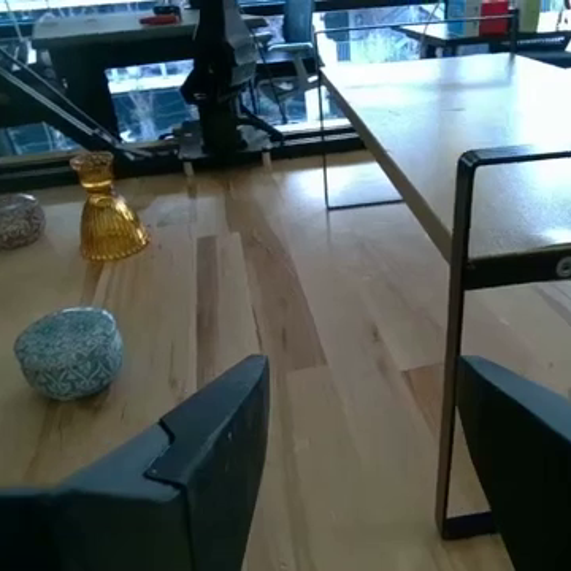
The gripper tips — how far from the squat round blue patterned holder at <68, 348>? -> 10.7 in away.
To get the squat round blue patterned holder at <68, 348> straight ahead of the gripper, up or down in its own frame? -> The gripper should go down.
